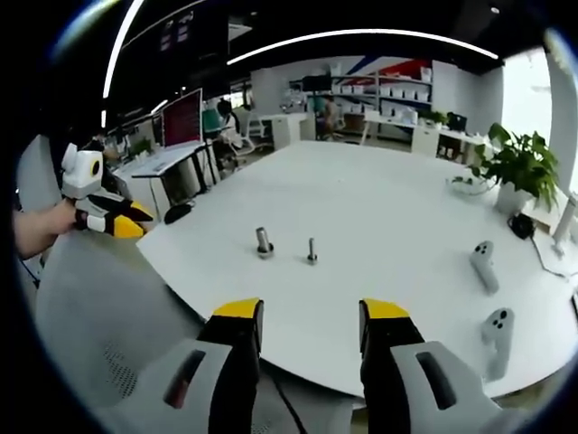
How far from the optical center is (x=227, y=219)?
0.53 m

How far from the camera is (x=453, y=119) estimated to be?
2.40 metres

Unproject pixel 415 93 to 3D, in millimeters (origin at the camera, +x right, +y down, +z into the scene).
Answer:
(3027, -3298, 3652)

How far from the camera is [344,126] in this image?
15.190 feet

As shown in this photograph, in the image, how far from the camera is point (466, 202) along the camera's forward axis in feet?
1.66

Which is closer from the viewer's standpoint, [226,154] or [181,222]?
[181,222]

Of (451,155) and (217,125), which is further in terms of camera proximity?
(451,155)

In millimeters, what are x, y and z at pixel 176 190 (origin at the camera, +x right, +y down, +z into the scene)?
(-1629, -349, 2082)

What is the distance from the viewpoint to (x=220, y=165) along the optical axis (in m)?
2.71

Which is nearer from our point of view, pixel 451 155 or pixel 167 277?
pixel 167 277

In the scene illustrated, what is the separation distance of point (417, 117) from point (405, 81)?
227.5 cm

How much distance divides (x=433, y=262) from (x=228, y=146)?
3.01 meters

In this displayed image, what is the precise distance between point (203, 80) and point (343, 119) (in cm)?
398.1

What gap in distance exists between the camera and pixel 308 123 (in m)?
3.88

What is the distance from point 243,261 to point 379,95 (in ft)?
18.60

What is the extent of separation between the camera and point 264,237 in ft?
1.21

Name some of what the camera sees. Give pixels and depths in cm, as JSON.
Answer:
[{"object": "washer", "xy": [264, 242], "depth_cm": 37.5}, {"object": "upright stud", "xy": [312, 250], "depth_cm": 35.9}]

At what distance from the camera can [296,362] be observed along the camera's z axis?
213mm
